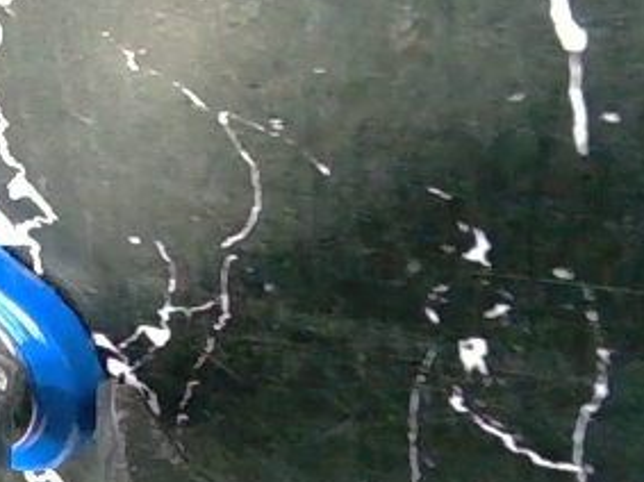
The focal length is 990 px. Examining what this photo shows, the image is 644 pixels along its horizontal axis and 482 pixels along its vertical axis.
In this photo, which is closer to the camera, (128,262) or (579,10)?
(579,10)

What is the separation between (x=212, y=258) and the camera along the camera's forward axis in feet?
0.419

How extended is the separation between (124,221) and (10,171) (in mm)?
20

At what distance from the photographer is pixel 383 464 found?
13.1 centimetres

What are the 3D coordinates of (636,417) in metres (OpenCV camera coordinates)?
(0.032, 0.019, 0.113)

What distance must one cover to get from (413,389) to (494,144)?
0.110 ft

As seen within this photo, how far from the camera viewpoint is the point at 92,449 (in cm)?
15.6

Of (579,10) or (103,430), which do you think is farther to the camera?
(103,430)

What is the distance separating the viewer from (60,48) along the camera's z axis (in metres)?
0.123

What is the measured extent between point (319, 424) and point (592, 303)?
40mm

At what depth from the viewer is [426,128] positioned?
4.26 inches

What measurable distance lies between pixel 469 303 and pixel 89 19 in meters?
0.056

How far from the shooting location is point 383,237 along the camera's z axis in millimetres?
116

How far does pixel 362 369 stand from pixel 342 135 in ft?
0.101

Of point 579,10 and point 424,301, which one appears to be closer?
point 579,10

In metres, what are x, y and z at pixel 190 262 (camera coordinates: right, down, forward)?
(-0.018, 0.003, 0.130)

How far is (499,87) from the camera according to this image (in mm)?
103

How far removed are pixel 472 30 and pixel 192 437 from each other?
0.073 meters

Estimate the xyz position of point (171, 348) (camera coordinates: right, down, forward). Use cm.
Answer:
(-2.1, 1.5, 13.8)

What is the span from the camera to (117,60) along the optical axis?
12.0 centimetres

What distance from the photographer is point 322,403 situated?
0.131 meters
